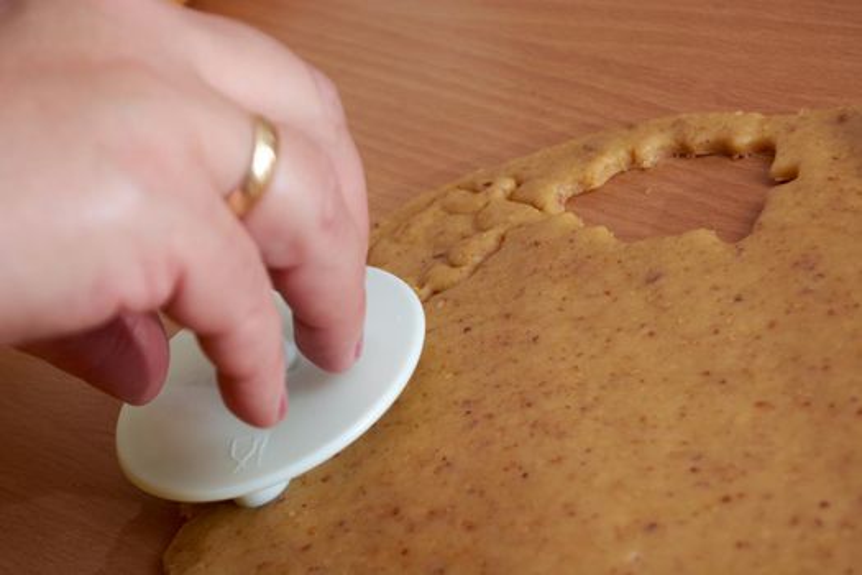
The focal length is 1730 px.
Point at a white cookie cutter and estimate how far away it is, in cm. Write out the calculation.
Pixel: (288, 449)
Opposite edges: (127, 475), (422, 337)
Apparent size = √((422 − 127)² + (475 − 337)²) = 326 px
Physical size ≈ 7.9 cm
Distance from the camera = focal length × physical size / apparent size = 1730 × 7.9 / 326 = 41.9 cm
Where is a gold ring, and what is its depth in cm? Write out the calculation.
Pixel: (256, 168)
Opposite edges: (240, 216), (271, 124)
Apparent size = √((271 − 240)² + (216 − 124)²) = 97 px
Physical size ≈ 1.9 cm
Distance from the camera = focal length × physical size / apparent size = 1730 × 1.9 / 97 = 33.9 cm
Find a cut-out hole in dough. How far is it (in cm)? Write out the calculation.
Pixel: (680, 197)
Opposite edges: (568, 209), (775, 184)
Apparent size = √((775 − 568)² + (209 − 184)²) = 209 px
Physical size ≈ 5.7 cm
Distance from the camera = focal length × physical size / apparent size = 1730 × 5.7 / 209 = 47.2 cm
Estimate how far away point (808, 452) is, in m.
0.385
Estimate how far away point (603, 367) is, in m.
0.419
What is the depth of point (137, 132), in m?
0.324
